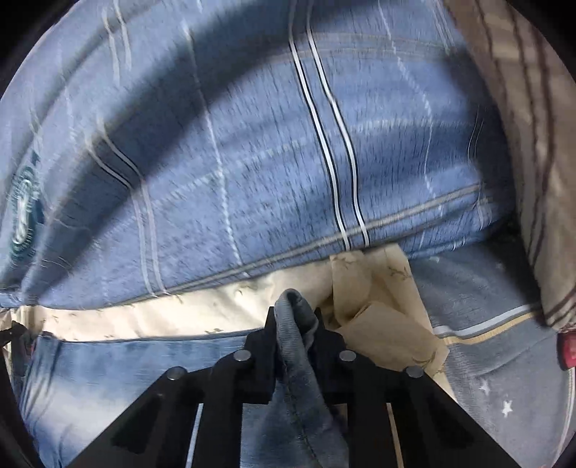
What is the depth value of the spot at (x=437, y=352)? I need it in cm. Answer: about 11.5 cm
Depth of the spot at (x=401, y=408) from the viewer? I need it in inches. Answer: about 2.2 in
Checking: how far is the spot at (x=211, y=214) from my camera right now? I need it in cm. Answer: about 16.6 cm
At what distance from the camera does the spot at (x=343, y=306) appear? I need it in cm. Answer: about 14.6 cm
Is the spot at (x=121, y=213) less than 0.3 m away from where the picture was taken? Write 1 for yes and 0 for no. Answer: 1
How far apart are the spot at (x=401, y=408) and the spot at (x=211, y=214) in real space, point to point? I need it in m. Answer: about 0.172 m
